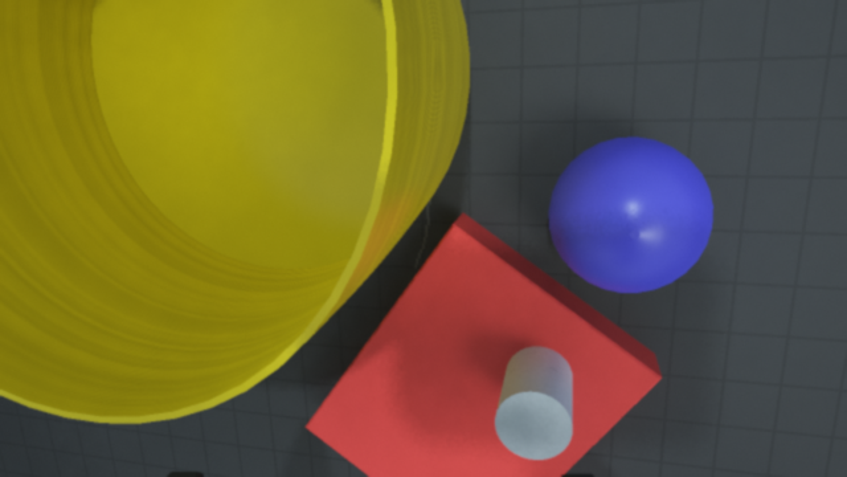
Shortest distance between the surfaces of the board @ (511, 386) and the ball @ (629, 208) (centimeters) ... 1
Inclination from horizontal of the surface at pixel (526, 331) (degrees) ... 0
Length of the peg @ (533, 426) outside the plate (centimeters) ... 2
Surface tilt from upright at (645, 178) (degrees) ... 53
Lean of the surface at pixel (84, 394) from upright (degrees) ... 1
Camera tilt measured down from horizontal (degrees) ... 69
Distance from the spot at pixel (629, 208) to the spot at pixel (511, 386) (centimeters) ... 5
